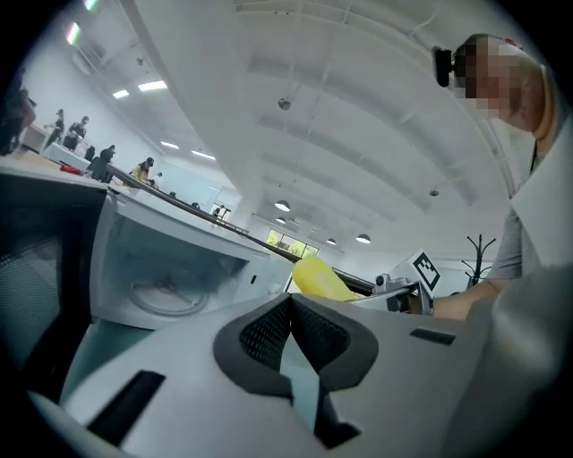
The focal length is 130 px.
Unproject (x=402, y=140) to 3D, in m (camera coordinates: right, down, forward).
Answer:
(2.232, -1.698, 1.882)

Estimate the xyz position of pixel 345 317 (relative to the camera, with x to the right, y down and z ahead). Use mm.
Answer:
(33, 52, 66)

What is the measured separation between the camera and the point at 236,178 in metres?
3.79

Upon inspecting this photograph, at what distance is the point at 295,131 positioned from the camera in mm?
2848

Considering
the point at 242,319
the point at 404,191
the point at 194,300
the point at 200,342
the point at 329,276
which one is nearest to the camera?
the point at 200,342

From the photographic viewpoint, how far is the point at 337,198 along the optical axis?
450.2 centimetres

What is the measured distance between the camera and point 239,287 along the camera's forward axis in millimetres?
303

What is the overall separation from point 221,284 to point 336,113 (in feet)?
10.33

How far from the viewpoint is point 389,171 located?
2.72 metres

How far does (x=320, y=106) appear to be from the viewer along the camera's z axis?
2064 mm

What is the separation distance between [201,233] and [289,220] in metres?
6.71

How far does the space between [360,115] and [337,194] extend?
2657mm

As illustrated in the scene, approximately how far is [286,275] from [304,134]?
11.367 ft

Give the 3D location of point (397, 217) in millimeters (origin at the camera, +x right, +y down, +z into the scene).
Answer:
(3850, -354, 4001)

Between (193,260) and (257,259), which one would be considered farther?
(193,260)

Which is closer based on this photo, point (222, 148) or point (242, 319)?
point (242, 319)

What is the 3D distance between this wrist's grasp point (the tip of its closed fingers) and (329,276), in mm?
79

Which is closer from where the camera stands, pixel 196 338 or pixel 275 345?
pixel 196 338

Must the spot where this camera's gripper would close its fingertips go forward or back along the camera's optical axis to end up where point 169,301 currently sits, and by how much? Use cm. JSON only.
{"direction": "forward", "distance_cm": 12.7}

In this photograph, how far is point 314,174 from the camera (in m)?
4.00

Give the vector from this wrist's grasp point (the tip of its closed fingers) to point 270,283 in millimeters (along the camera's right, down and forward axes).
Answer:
(-52, 91, 226)

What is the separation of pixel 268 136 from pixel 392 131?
9.658 feet

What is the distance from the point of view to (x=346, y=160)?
3088mm

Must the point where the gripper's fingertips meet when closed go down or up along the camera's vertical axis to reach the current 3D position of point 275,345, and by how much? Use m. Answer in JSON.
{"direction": "down", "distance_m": 0.031}

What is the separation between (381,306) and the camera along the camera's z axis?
0.436 ft

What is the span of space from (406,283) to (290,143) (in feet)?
12.71

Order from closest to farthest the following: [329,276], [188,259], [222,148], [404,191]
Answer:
[329,276]
[188,259]
[222,148]
[404,191]
